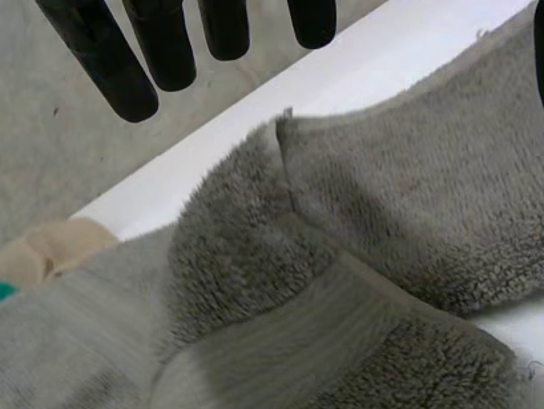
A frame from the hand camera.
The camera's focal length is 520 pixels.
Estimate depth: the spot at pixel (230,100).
64.8 centimeters.
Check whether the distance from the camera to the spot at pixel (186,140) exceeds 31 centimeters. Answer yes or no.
Yes.
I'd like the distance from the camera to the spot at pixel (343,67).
56.6 centimeters.
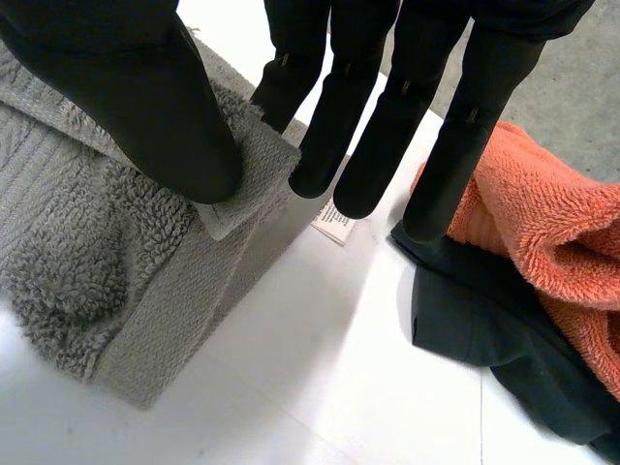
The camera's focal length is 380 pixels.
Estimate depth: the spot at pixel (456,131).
11.5 centimeters.
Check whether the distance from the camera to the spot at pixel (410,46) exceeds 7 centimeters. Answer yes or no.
Yes.
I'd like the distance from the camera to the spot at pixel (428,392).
20.0 centimeters.
